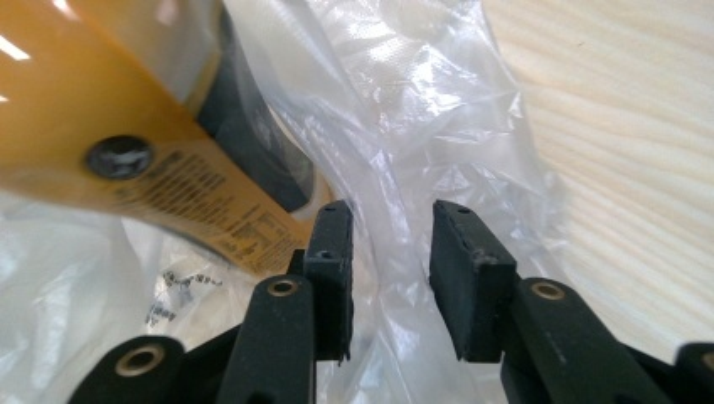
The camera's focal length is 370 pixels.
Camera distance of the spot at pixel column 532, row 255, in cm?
~15 cm.
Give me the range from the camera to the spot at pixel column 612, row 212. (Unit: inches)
~6 in.
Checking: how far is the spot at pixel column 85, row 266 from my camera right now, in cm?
~18 cm.
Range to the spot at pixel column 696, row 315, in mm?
~136 mm.
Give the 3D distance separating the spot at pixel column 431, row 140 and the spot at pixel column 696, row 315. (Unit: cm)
~12 cm.
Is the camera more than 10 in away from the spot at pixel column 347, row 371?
No.
